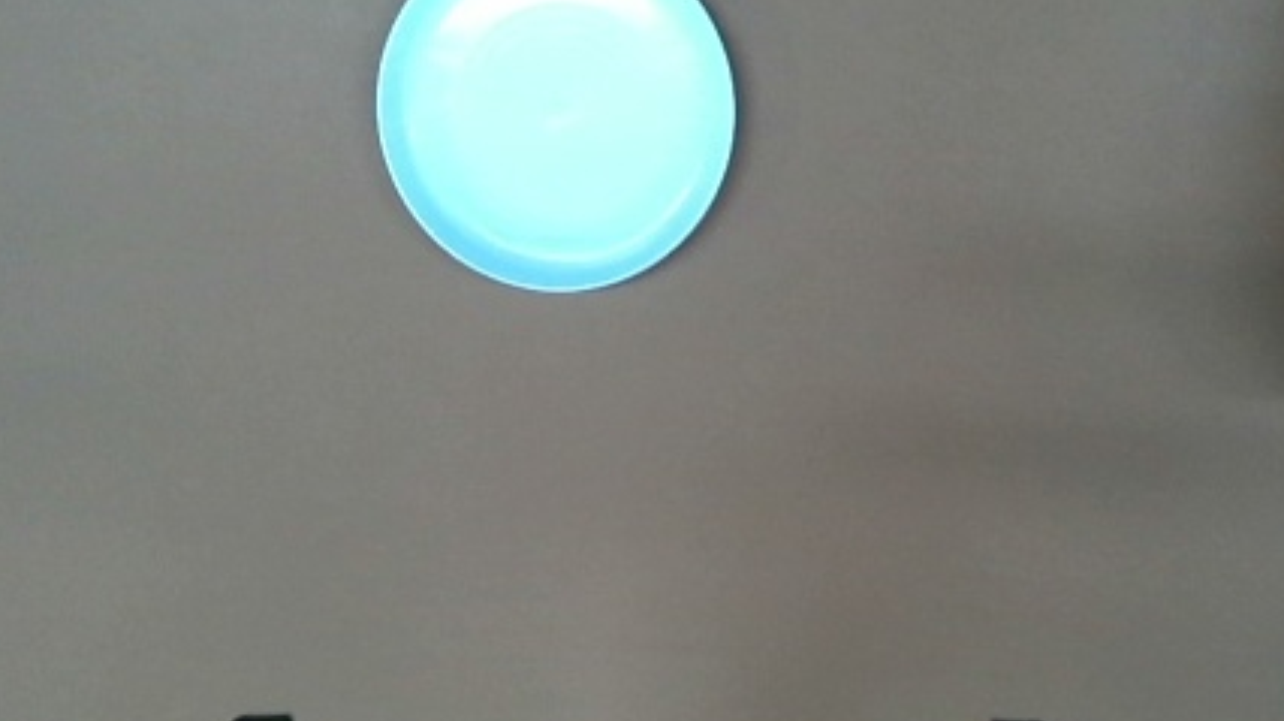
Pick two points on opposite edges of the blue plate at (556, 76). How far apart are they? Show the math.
Real size: about 18.4 cm
Opposite edges: (378, 108), (733, 108)
Size in the image = 733 - 378 = 355 px
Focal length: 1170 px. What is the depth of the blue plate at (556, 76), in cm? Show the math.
Distance from the camera = focal length * real size / size in the image = 1170 * 18.4 / 355 = 60.6 cm
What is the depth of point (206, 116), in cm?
62.5
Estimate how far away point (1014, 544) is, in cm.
65.3
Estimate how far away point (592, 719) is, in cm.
69.3
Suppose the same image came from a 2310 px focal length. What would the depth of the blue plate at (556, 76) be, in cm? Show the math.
Distance from the camera = focal length * real size / size in the image = 2310 * 18.4 / 355 = 119.7 cm
